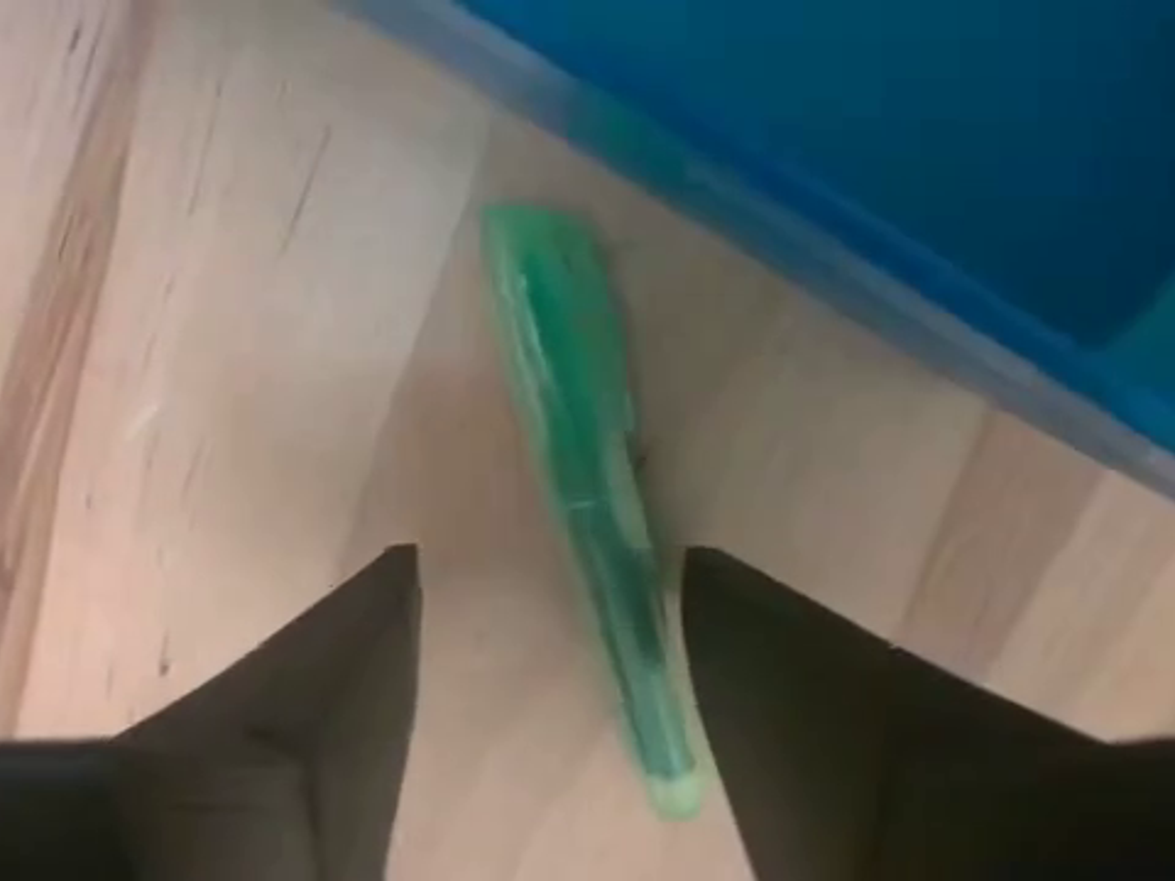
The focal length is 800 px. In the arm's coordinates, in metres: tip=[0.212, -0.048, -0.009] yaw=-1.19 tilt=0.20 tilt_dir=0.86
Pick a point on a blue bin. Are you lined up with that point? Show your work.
Blue bin: at (980, 172)
Going straight down, the gripper lands at: (558, 565)
Gap right in the picture ≈ 0.054 m
Gap up in the picture ≈ 0.055 m
Picture right, in the arm's axes = (cos(yaw), sin(yaw)) = (cos(-1.19), sin(-1.19)) = (0.372, -0.928)
Picture up, in the arm's axes = (-sin(yaw), cos(yaw)) = (0.928, 0.372)
Move = gap right × picture right + gap up × picture up = 0.054 × (0.372, -0.928) + 0.055 × (0.928, 0.372) = (0.071, -0.030) m
Target = tip + move = (0.212, -0.048) + (0.071, -0.030) = (0.283, -0.078) m
Distance to move = √(0.071² + (-0.030)²) = 0.077 m
Lined up (within 0.02 m)? 0.077 ≥ 0.02, so no
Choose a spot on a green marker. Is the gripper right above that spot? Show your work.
Green marker: at (593, 493)
Going straight down, the gripper lands at: (558, 565)
Gap right in the picture ≈ 0.005 m
Gap up in the picture ≈ 0.012 m
Picture right, in the arm's axes = (cos(yaw), sin(yaw)) = (cos(-1.19), sin(-1.19)) = (0.372, -0.928)
Picture up, in the arm's axes = (-sin(yaw), cos(yaw)) = (0.928, 0.372)
Move = gap right × picture right + gap up × picture up = 0.005 × (0.372, -0.928) + 0.012 × (0.928, 0.372) = (0.013, 0.000) m
Target = tip + move = (0.212, -0.048) + (0.013, 0.000) = (0.225, -0.048) m
Distance to move = √(0.013² + 0.000²) = 0.013 m
Lined up (within 0.02 m)? 0.013 < 0.02, so yes
